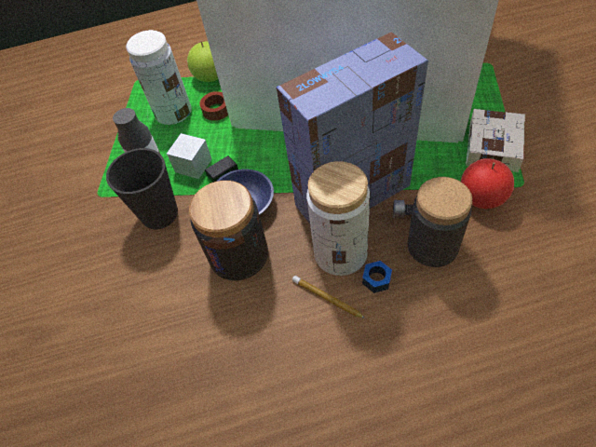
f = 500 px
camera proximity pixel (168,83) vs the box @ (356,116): The box @ (356,116).
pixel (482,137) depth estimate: 69 centimeters.
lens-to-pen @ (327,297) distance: 60 centimeters.
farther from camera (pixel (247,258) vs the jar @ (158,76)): The jar @ (158,76).
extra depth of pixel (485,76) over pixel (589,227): 17 centimeters.
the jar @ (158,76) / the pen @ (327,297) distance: 40 centimeters.
